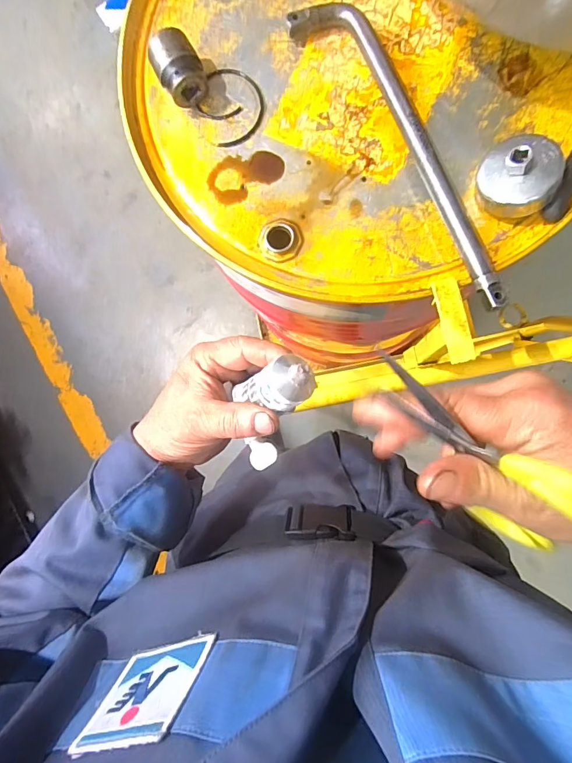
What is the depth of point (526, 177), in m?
0.40
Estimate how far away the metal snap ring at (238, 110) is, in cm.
49.0
